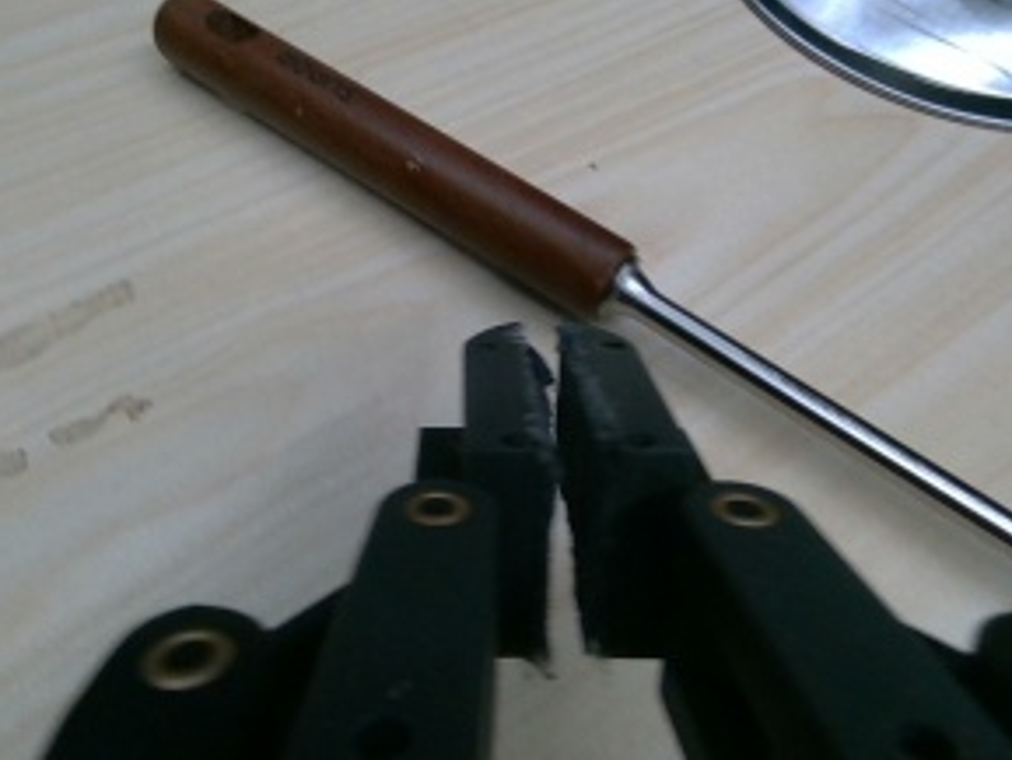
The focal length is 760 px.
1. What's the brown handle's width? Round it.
2 cm
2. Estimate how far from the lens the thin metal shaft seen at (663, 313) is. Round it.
15 cm
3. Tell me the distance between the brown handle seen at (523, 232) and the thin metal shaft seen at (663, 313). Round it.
3 cm
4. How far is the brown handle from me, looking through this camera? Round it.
15 cm
